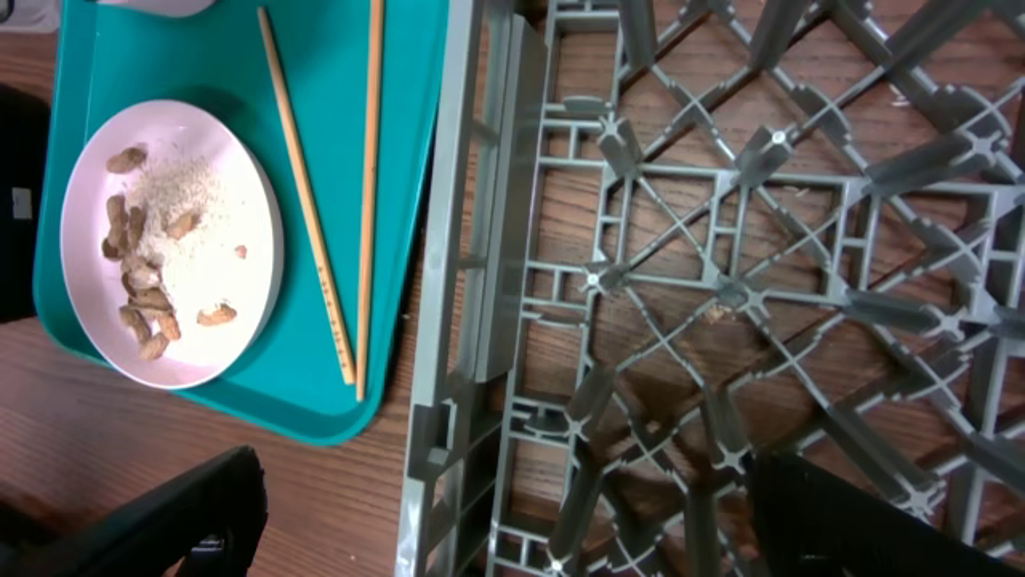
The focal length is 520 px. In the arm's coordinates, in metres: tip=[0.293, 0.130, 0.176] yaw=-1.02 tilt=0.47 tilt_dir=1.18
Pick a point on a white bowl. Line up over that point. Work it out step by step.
White bowl: at (165, 125)
Where the gripper would land: (610, 337)
Offset right in the picture ≈ -0.294 m
Offset up in the picture ≈ 0.128 m
Picture right, in the arm's axes = (cos(yaw), sin(yaw)) = (cos(-1.02), sin(-1.02)) = (0.523, -0.852)
Picture up, in the arm's axes = (-sin(yaw), cos(yaw)) = (0.852, 0.523)
Move = offset right × picture right + offset up × picture up = -0.294 × (0.523, -0.852) + 0.128 × (0.852, 0.523) = (-0.045, 0.317) m
New position = tip + move = (0.293, 0.130) + (-0.045, 0.317) = (0.248, 0.447) m
Length of the move = √((-0.045)² + 0.317²) = 0.320 m
Lined up before moving (within 0.02 m)? 0.320 ≥ 0.02, so no
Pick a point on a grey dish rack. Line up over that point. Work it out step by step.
Grey dish rack: at (492, 287)
Where the gripper would land: (610, 337)
Offset right in the picture ≈ -0.045 m
Offset up in the picture ≈ 0.028 m
Picture right, in the arm's axes = (cos(yaw), sin(yaw)) = (cos(-1.02), sin(-1.02)) = (0.523, -0.852)
Picture up, in the arm's axes = (-sin(yaw), cos(yaw)) = (0.852, 0.523)
Move = offset right × picture right + offset up × picture up = -0.045 × (0.523, -0.852) + 0.028 × (0.852, 0.523) = (0.000, 0.053) m
New position = tip + move = (0.293, 0.130) + (0.000, 0.053) = (0.293, 0.183) m
Length of the move = √(0.000² + 0.053²) = 0.053 m
Lined up before moving (within 0.02 m)? 0.053 ≥ 0.02, so no
